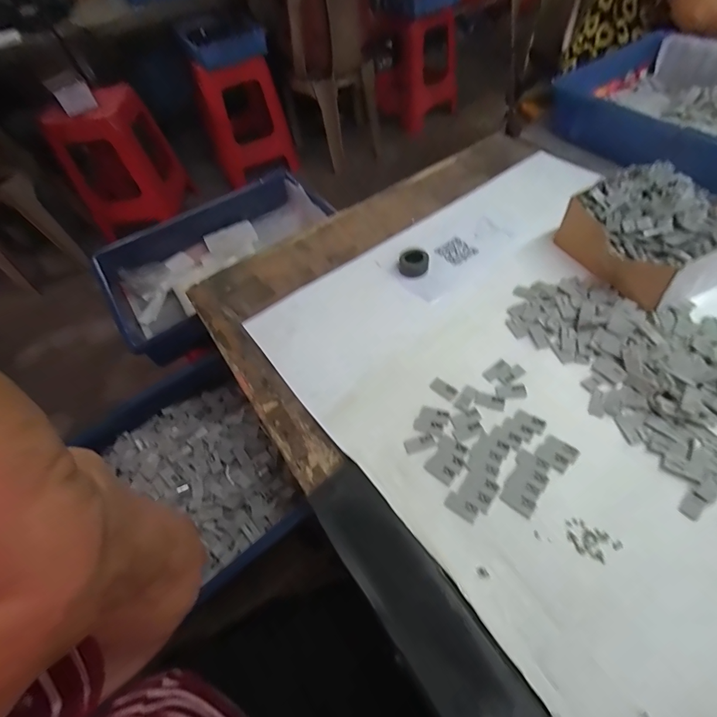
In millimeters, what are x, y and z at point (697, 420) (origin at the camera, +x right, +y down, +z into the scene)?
(307, 56, 342)

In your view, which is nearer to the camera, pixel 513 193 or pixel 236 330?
pixel 236 330

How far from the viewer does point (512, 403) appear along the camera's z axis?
37.7 cm

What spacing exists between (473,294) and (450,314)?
0.142ft

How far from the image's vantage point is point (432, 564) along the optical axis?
0.295 metres

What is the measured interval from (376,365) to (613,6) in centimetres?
117.3

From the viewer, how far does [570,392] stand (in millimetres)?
382

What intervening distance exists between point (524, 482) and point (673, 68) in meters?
0.860

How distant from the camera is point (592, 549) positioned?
0.987 ft

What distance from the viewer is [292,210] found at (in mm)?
874

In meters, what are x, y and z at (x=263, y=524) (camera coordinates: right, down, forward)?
(-0.114, 0.200, 0.456)

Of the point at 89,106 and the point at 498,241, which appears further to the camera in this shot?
the point at 89,106

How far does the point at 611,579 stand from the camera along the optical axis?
0.940ft

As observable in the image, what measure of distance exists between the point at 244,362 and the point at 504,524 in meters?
0.317

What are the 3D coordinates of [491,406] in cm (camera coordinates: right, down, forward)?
(13.2, 4.8, 37.7)

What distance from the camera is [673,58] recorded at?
0.695m

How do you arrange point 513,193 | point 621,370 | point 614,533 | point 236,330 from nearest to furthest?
point 614,533
point 621,370
point 236,330
point 513,193

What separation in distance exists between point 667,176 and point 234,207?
75.2 cm

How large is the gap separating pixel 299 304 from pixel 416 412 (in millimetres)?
205

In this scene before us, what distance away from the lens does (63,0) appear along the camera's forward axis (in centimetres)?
187.9

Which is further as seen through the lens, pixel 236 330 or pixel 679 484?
pixel 236 330

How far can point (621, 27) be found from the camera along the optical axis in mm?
930

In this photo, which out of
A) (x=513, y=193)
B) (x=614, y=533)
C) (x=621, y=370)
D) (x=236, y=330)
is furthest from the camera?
(x=513, y=193)
